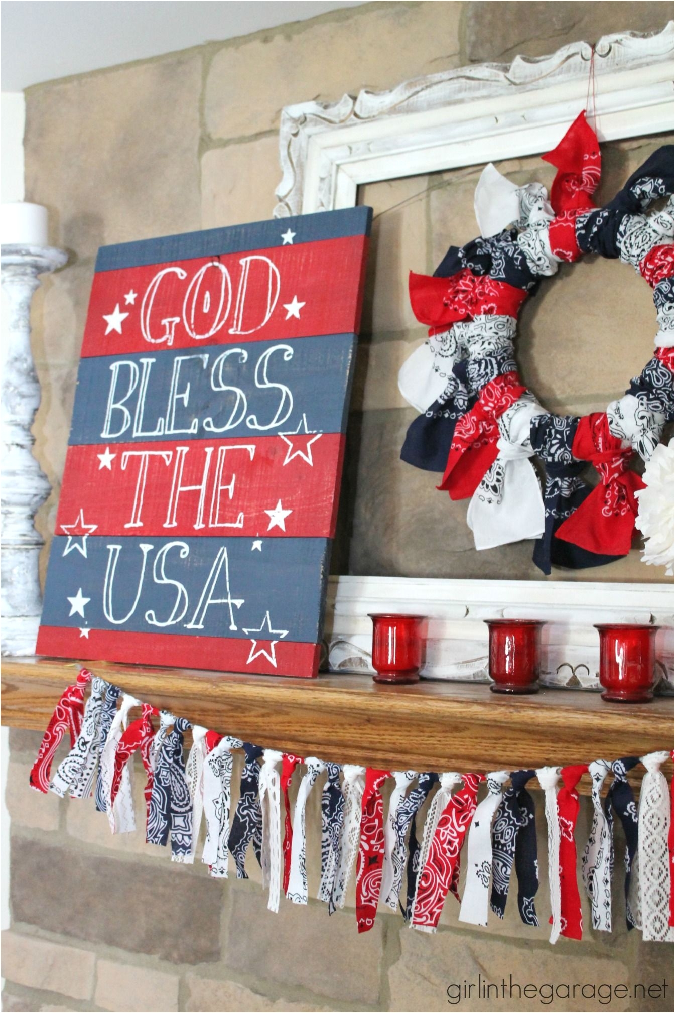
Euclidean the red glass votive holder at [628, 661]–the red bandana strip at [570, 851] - 0.6 feet
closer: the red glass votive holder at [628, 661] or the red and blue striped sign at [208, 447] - The red glass votive holder
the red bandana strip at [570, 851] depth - 4.3 feet
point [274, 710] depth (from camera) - 4.8 feet
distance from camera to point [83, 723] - 5.1 feet
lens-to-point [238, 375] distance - 5.3 feet
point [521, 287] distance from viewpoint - 5.0 feet
